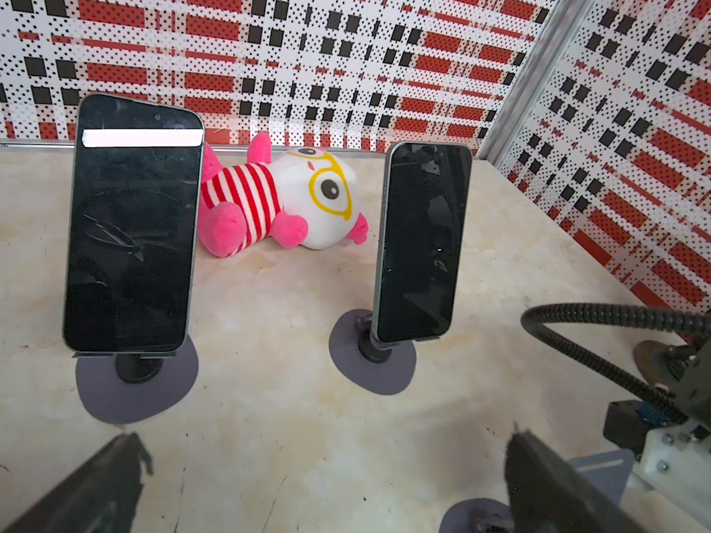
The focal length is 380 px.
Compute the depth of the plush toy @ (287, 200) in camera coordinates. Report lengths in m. About 0.391m
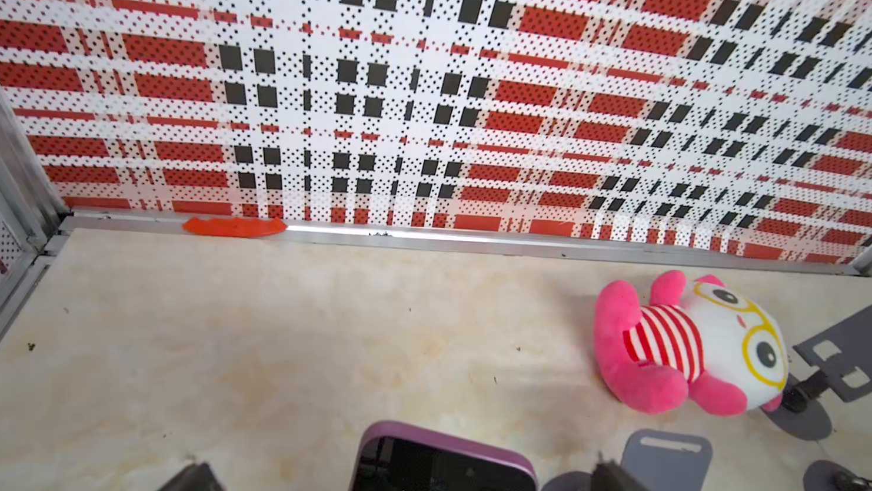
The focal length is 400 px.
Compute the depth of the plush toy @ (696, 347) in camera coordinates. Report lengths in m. About 0.368m
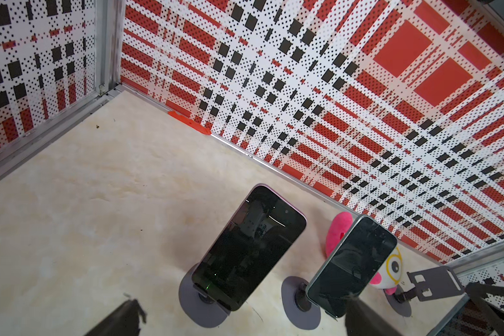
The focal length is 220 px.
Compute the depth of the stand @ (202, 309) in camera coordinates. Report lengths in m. About 0.309m
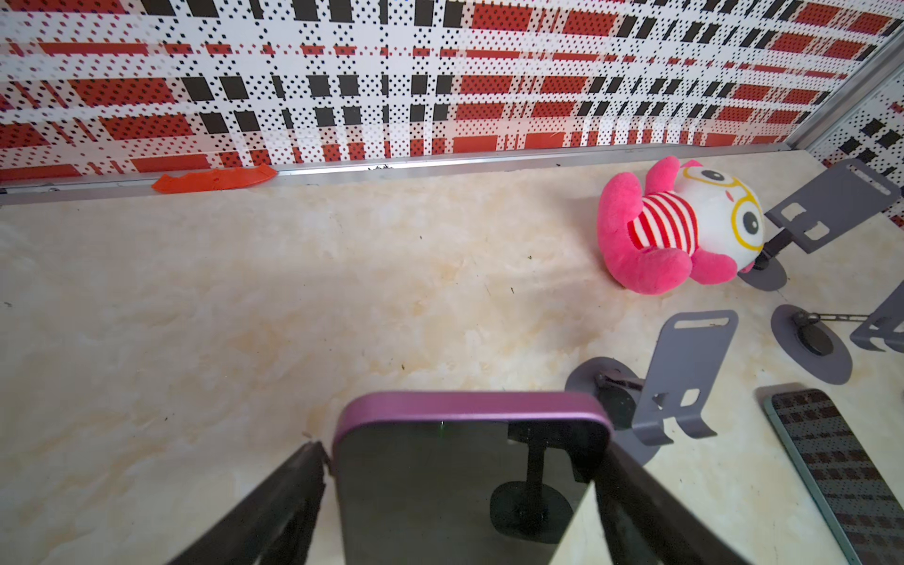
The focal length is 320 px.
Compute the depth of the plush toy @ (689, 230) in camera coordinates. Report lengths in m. About 0.312m
